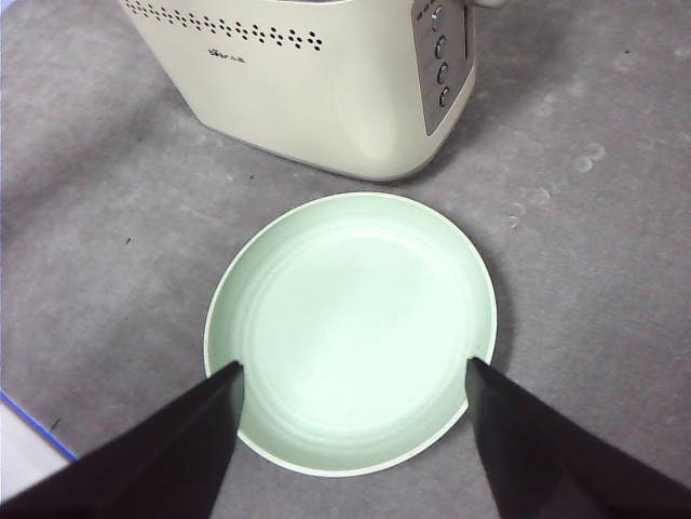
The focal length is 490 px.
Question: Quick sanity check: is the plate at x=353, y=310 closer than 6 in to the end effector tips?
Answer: no

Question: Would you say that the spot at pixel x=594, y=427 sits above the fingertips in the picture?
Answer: no

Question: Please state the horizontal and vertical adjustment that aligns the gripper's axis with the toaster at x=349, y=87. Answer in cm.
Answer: left 0.3 cm / up 6.1 cm

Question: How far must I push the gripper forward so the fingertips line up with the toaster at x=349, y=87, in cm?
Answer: 22.0 cm

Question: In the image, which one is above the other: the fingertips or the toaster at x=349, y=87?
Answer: the toaster at x=349, y=87

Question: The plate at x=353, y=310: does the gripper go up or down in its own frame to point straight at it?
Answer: down

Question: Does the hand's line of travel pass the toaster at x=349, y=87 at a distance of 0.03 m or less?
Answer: no

